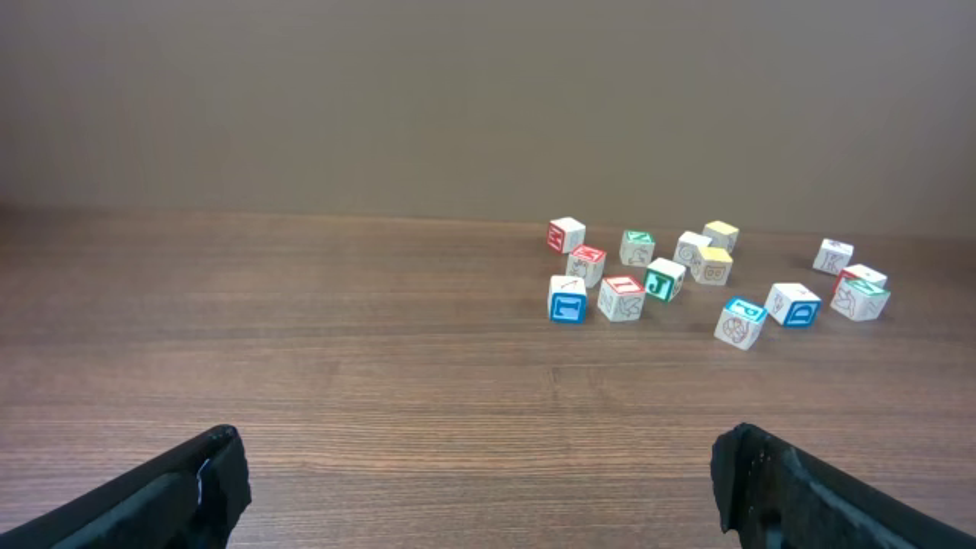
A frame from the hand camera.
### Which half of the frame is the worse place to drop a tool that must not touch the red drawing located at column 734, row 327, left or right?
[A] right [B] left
A

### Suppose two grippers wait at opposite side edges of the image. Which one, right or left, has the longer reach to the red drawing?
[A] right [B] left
B

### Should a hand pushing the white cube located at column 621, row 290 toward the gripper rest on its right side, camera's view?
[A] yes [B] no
A

